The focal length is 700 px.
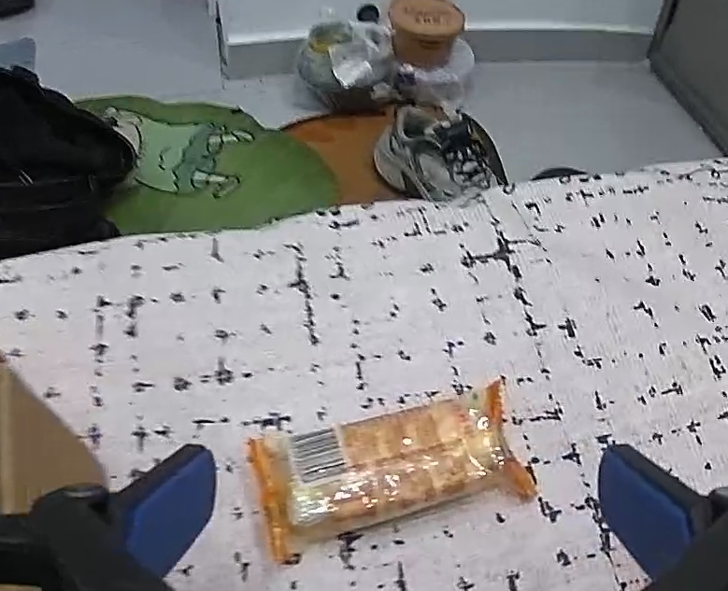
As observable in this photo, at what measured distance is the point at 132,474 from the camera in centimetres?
26.9

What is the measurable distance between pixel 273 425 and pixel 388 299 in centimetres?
7.9

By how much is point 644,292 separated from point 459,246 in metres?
0.096

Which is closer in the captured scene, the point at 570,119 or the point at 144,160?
the point at 144,160

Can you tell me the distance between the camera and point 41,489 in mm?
170

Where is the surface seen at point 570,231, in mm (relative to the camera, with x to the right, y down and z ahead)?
(108, -34, 354)

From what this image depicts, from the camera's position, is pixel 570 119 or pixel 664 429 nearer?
pixel 664 429

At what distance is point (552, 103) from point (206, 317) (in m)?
1.122

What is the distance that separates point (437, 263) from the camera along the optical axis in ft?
1.081

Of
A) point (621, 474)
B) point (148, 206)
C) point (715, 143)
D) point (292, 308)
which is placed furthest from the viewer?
point (715, 143)

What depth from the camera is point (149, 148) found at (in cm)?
110.0

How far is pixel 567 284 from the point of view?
32.4 cm

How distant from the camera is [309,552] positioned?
0.249m

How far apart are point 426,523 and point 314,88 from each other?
1.084m

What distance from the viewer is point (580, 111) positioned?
126.1cm

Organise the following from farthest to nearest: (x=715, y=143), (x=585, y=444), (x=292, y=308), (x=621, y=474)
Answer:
(x=715, y=143)
(x=292, y=308)
(x=585, y=444)
(x=621, y=474)

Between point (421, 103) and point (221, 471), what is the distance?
1.017 m

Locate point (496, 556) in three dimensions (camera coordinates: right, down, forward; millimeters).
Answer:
(49, 99, 246)

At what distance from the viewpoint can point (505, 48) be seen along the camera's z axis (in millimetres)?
1320

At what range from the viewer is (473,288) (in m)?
0.323

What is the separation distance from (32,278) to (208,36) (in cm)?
116.3

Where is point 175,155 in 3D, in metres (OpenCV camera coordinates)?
(-0.309, -0.227, 1.089)

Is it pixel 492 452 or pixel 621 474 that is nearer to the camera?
pixel 621 474
